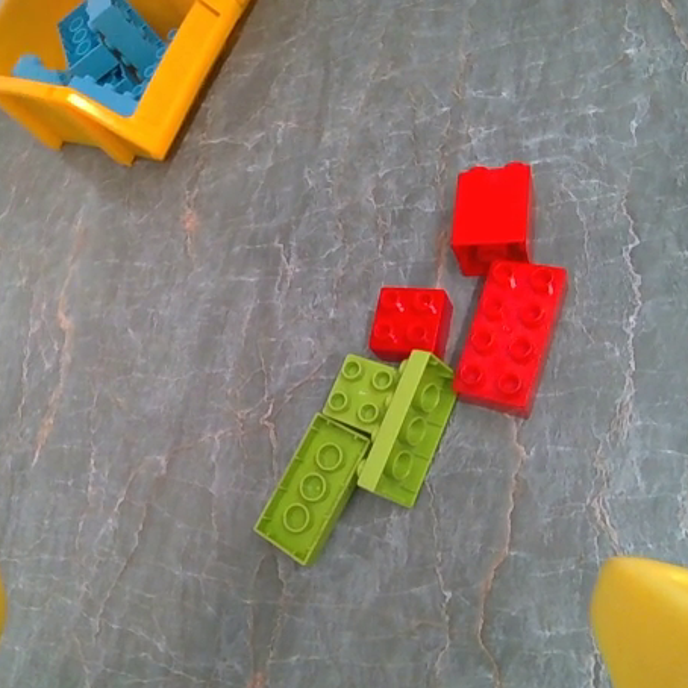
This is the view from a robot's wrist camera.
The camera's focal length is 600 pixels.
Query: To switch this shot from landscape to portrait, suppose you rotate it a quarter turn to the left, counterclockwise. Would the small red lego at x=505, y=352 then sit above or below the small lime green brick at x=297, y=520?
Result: above
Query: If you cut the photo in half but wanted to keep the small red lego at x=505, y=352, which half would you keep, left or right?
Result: right
